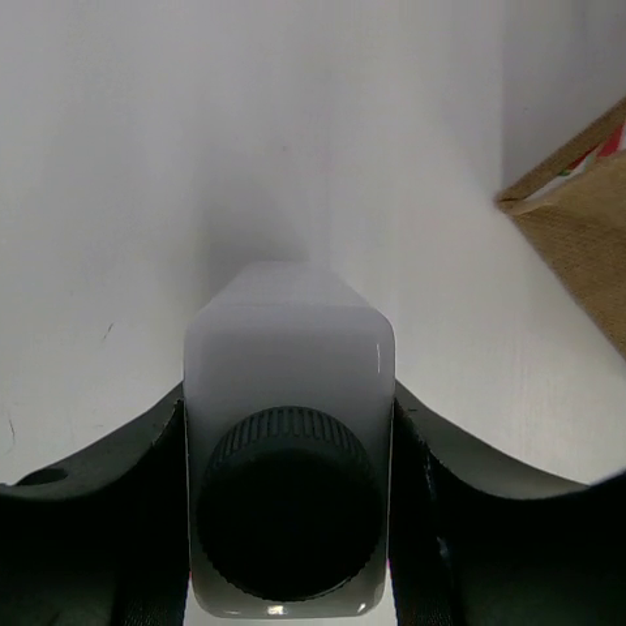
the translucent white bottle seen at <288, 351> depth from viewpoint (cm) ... 11.1
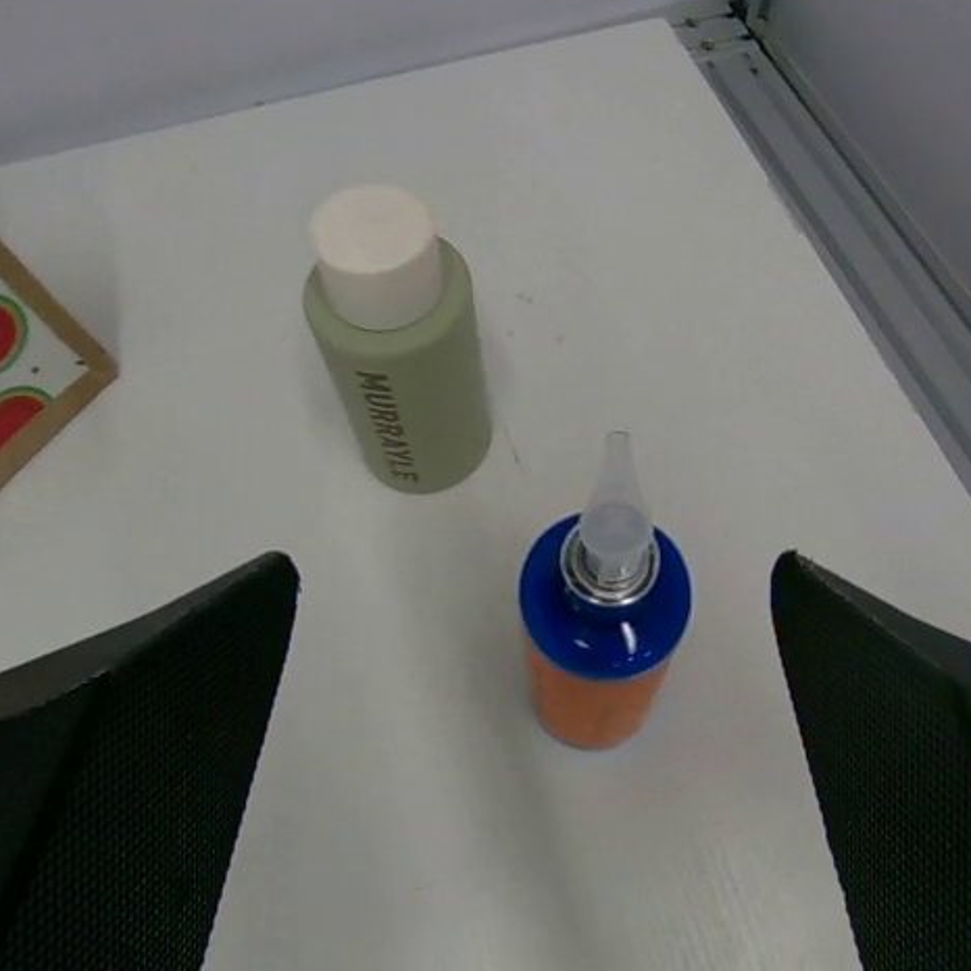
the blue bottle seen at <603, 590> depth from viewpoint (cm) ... 22.7
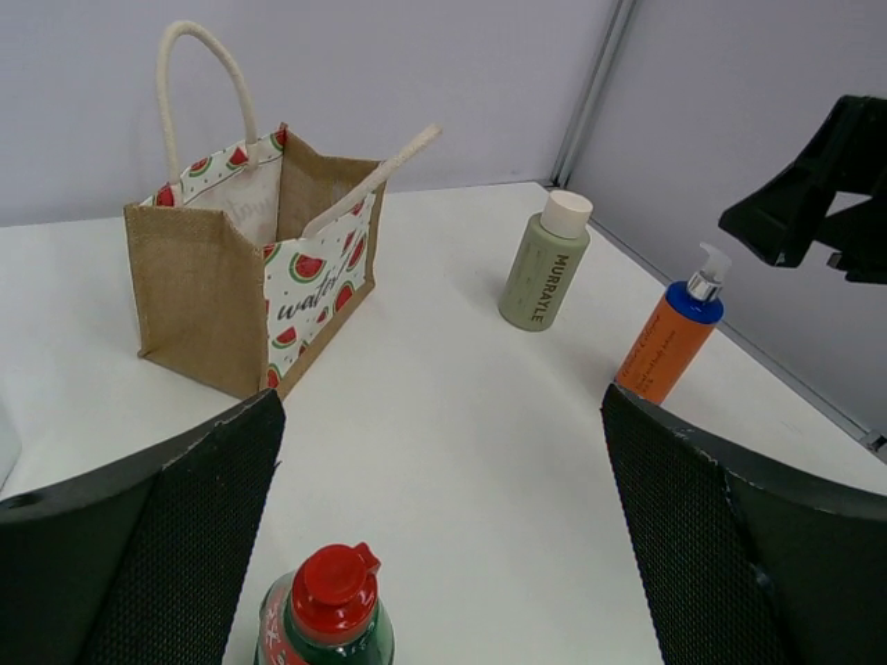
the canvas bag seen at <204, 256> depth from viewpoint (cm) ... 41.4
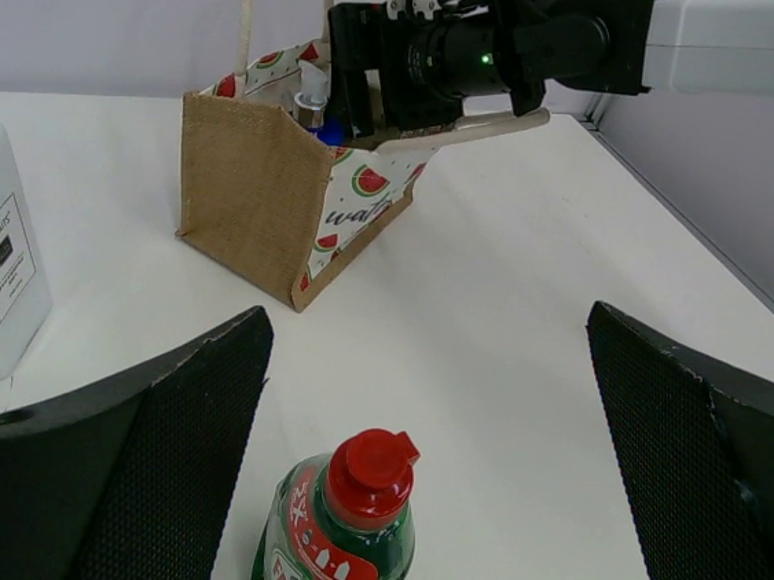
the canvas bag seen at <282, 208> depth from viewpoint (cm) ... 42.4
